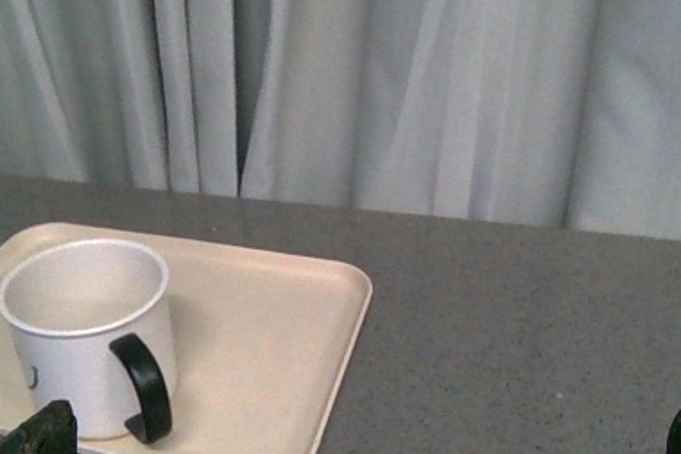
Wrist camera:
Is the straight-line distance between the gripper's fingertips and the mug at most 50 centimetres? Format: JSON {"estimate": true}
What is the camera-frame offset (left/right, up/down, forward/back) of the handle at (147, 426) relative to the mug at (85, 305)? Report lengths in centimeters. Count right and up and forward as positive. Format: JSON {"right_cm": 5.9, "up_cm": -5.9, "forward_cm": -8.0}
